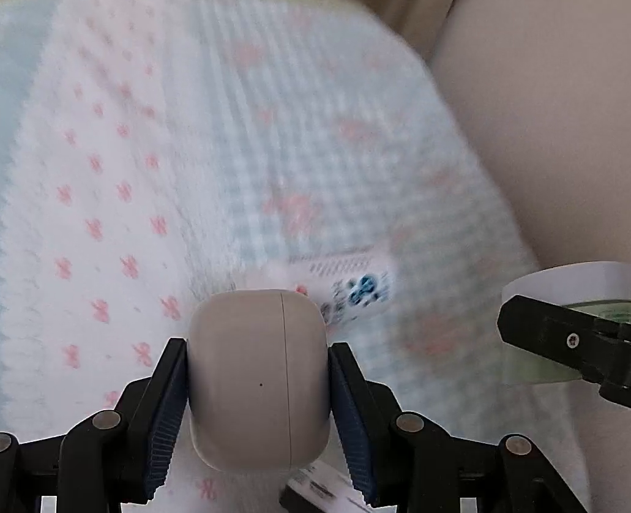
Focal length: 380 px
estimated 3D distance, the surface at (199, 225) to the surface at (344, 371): 0.195 m
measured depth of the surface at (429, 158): 0.382 m
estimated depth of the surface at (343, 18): 0.473 m
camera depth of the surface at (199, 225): 0.262 m
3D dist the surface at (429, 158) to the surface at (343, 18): 0.270 m
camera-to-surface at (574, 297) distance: 0.119 m
